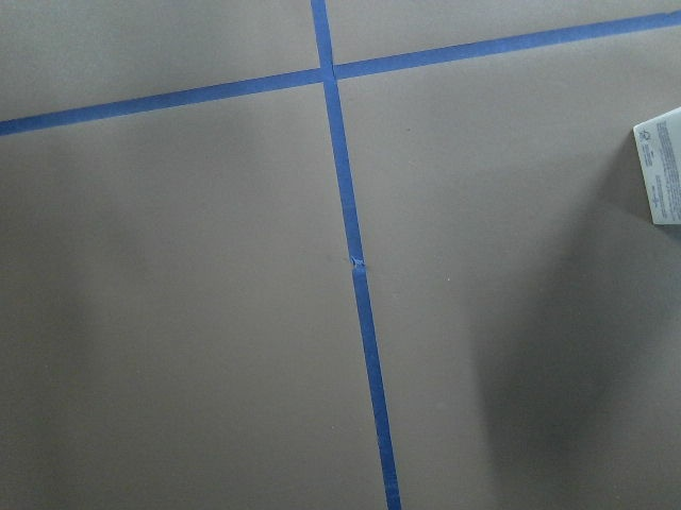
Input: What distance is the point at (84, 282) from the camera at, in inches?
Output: 14.4
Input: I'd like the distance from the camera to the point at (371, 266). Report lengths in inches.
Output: 14.1
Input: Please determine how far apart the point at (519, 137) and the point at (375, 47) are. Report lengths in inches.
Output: 4.8
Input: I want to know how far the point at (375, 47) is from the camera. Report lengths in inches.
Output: 13.7
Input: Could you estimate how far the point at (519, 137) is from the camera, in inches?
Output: 13.8
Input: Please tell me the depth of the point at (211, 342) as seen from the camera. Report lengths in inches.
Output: 14.4
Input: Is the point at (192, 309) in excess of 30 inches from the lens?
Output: no
